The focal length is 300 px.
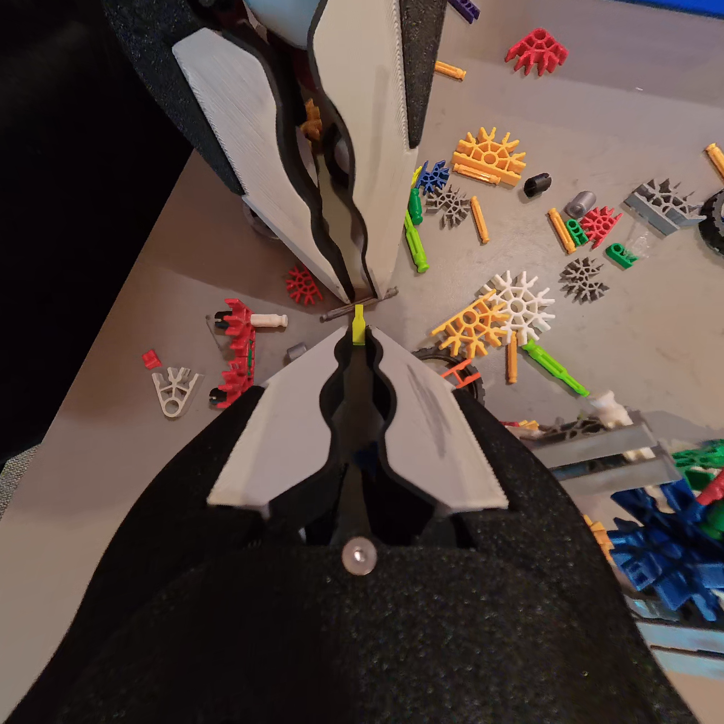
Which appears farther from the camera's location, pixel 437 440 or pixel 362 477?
pixel 362 477

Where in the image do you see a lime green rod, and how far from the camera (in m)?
(554,367), 0.147 m

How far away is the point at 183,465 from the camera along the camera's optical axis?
0.07 meters

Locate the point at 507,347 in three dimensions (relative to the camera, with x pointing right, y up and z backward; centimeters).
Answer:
(7.4, 0.8, -15.3)

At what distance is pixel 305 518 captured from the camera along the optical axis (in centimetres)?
7.1

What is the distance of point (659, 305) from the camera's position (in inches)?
6.11

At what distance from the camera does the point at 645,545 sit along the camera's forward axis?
3.25 inches

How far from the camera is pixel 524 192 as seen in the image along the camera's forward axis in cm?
16.4

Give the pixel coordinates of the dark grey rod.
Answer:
[341, 311]

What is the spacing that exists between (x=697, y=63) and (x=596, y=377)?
7.64 inches

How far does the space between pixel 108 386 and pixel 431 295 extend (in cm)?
17.0

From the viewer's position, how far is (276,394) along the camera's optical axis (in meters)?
0.09

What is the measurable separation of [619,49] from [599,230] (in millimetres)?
116

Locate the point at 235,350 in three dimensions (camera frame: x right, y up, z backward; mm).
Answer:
(-65, 6, -154)

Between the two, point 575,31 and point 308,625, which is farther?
point 575,31

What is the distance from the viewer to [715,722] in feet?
0.43

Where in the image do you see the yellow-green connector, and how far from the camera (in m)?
(358, 326), 0.146 m

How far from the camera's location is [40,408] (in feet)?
0.51

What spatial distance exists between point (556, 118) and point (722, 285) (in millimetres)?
124
